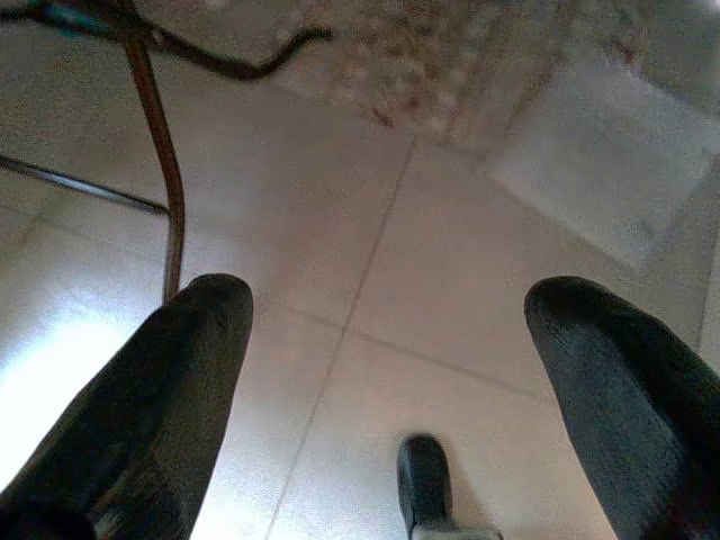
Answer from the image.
further back: the point at (x=372, y=71) or the point at (x=674, y=389) ... the point at (x=372, y=71)
line length the point at (x=654, y=360) to the point at (x=385, y=291) ... 60 cm
straight-line distance the point at (x=336, y=482) to the point at (x=372, y=71) ... 63 cm
distance the point at (x=674, y=389) to the point at (x=474, y=177) ... 68 cm
